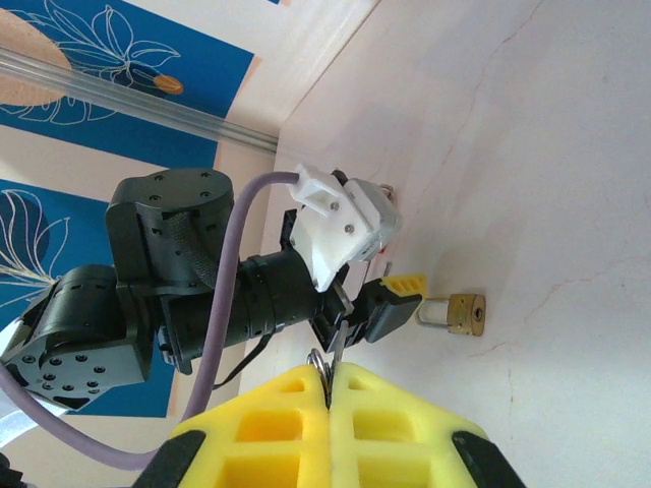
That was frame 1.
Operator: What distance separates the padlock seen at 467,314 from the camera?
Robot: 29.0 centimeters.
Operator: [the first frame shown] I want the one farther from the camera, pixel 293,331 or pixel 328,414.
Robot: Pixel 293,331.
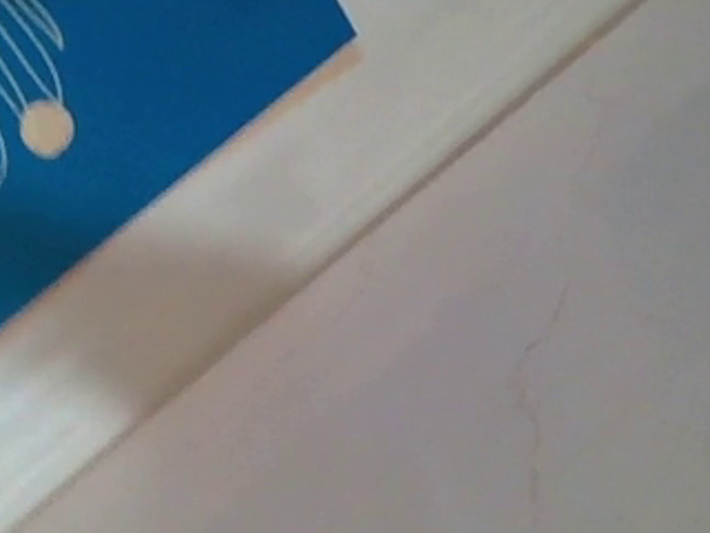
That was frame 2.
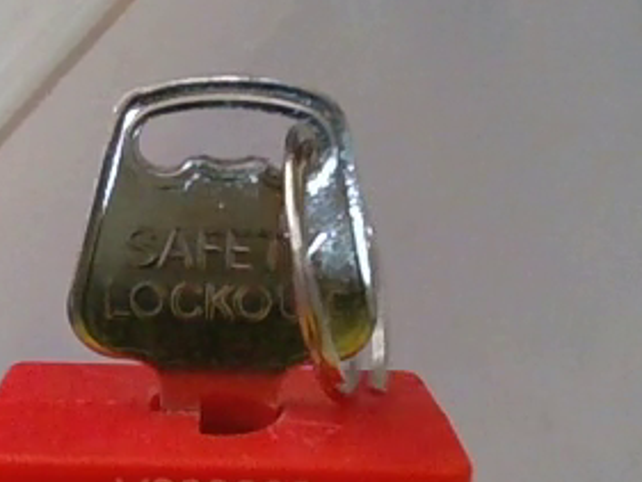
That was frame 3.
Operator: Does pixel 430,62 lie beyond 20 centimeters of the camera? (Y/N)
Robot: Y.
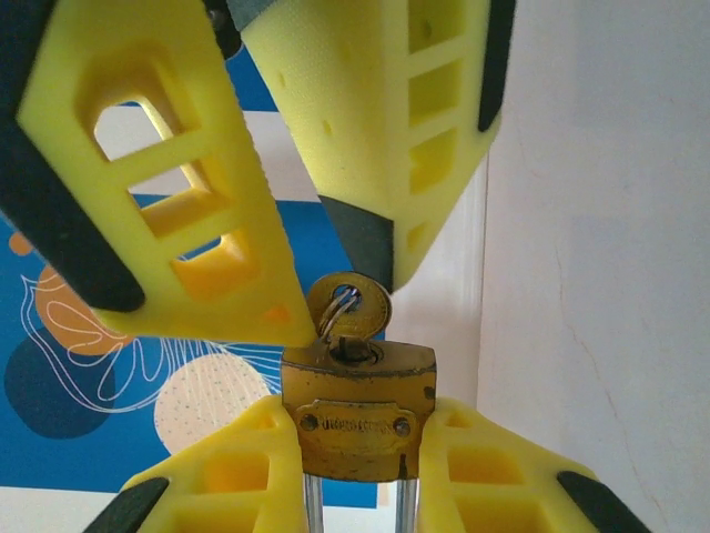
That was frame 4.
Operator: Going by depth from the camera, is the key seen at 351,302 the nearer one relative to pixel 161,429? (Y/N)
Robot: Y.
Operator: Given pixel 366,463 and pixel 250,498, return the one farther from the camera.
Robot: Pixel 366,463.
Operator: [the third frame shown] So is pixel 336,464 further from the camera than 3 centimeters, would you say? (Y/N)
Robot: Y.
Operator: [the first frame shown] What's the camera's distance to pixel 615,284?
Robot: 21.1 centimeters.
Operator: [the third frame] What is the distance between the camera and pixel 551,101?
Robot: 40.1 centimeters.
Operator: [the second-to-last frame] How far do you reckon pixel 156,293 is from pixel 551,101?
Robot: 35.2 centimeters.
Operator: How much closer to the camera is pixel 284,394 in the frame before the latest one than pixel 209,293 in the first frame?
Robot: 18.3 centimeters.
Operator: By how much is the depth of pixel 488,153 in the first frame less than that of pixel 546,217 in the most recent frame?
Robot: 7.3 centimeters.
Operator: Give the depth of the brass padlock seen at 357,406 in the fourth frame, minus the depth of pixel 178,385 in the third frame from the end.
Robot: -59.4 centimeters.
